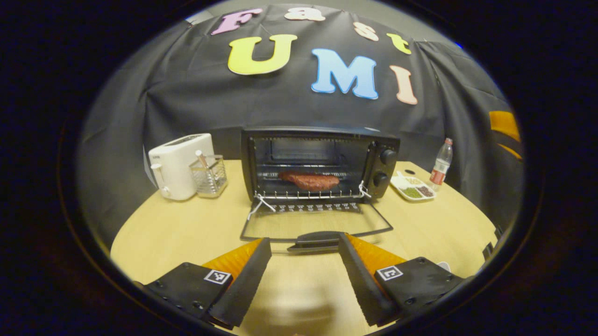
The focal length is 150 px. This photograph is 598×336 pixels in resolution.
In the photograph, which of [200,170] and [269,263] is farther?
[200,170]

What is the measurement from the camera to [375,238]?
0.27 metres

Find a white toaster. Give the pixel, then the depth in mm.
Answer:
[176, 164], 310 mm

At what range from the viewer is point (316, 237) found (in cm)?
24.6

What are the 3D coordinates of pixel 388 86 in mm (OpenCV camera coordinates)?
(509, -544, 602)

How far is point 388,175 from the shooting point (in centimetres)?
34.2

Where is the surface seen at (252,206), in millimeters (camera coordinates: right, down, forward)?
(-114, 100, 349)

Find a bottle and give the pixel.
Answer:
(441, 161)

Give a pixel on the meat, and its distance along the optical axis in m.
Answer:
(309, 181), 0.336 m

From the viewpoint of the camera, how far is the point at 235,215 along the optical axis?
338 mm

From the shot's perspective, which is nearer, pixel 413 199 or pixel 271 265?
pixel 271 265

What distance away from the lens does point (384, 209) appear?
35.9 cm

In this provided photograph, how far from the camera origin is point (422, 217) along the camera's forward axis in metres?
0.31

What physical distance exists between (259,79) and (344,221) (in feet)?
2.32

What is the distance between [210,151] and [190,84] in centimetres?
45.6

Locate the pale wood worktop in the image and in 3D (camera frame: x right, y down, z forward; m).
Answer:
[187, 228], at (-0.274, 0.161, 0.264)

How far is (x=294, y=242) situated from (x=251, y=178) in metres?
0.19

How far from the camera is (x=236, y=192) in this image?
1.443 feet

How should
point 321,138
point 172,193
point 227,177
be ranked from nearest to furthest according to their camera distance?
1. point 321,138
2. point 172,193
3. point 227,177

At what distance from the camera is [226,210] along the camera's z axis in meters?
0.35

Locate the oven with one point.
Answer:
[319,161]

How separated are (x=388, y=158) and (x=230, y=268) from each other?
36.4 cm

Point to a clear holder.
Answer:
[208, 174]
